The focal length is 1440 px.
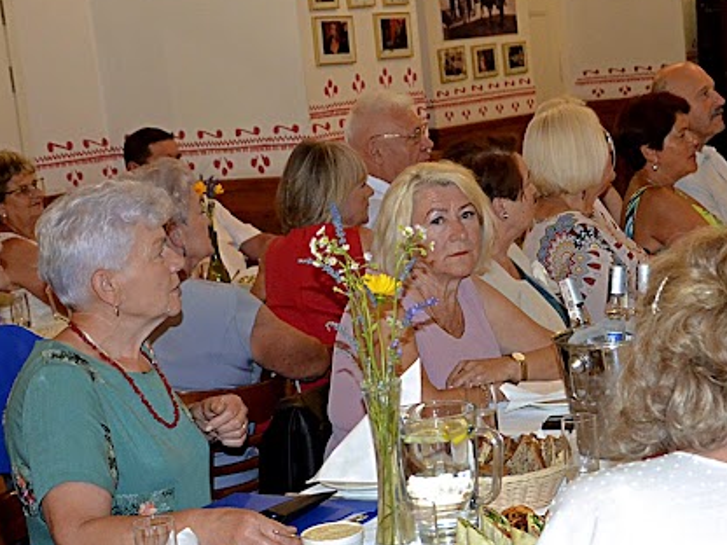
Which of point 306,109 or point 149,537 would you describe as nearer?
point 149,537

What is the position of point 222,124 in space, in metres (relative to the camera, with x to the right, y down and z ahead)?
(-0.78, -0.83, 8.31)

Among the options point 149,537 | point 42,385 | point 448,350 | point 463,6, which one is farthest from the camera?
point 463,6

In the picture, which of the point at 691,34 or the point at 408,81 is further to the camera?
the point at 691,34

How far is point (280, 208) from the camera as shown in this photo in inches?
200

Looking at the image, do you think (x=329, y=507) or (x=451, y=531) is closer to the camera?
(x=451, y=531)

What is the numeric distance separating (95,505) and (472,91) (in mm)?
7991

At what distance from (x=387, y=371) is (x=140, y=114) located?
6.37 meters

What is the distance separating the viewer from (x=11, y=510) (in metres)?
2.67

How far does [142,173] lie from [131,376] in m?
2.60

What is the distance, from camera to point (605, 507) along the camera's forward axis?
1.50 m

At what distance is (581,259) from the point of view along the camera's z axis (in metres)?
4.43

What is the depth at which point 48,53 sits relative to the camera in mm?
8264

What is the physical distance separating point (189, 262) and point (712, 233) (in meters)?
3.01

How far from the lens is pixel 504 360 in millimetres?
3505

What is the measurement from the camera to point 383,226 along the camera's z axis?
3552 mm

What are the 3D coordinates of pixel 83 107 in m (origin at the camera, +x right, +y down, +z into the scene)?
(-1.57, -0.93, 8.43)

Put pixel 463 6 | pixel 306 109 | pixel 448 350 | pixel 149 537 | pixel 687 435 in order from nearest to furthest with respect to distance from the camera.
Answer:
1. pixel 687 435
2. pixel 149 537
3. pixel 448 350
4. pixel 306 109
5. pixel 463 6

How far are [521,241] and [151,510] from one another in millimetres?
2913

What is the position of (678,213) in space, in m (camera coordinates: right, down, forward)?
(1.07, -0.20, 4.82)

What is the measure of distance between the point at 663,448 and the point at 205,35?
22.7ft

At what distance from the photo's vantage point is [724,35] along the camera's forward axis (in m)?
11.3

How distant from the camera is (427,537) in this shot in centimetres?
203
